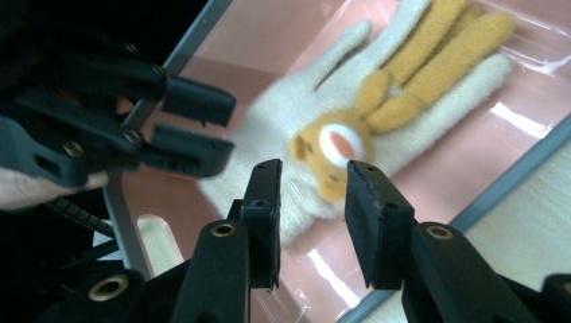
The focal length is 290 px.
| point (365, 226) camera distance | 8.6cm |
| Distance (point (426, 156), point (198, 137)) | 13.4cm |
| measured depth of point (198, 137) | 13.8cm |
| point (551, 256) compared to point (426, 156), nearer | point (551, 256) |
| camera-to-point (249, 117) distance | 19.8cm |
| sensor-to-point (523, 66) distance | 16.0cm |
